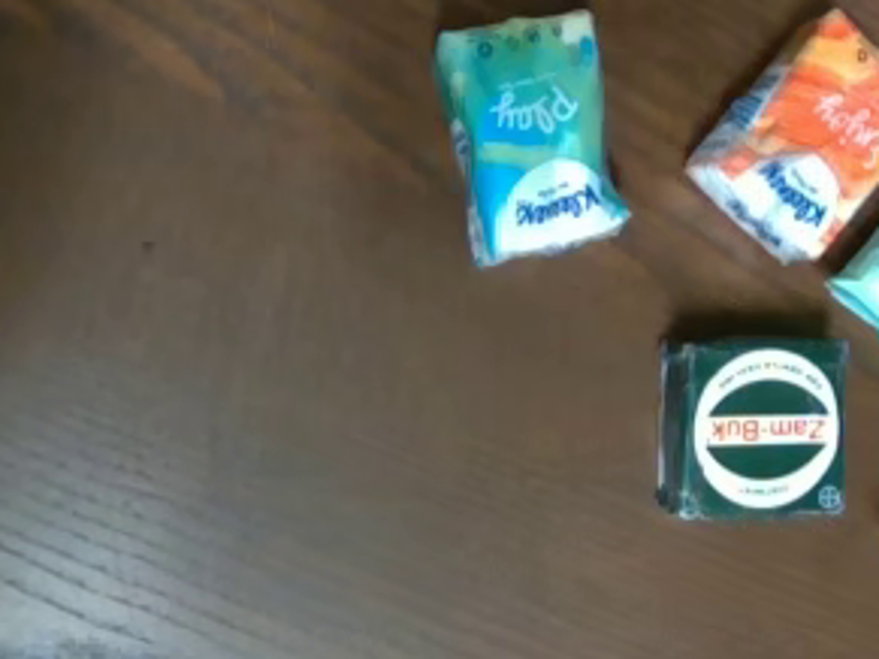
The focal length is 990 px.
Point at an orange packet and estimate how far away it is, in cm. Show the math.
Location: (792, 161)
Edges: (754, 88), (872, 186)
Apparent size = √((872 − 754)² + (186 − 88)²) = 153 px
Real size ≈ 5.3 cm
Distance from the camera = focal length × real size / apparent size = 990 × 5.3 / 153 = 34.3 cm
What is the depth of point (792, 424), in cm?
34.3
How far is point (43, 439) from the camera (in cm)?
32.3
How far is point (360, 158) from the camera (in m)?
0.335
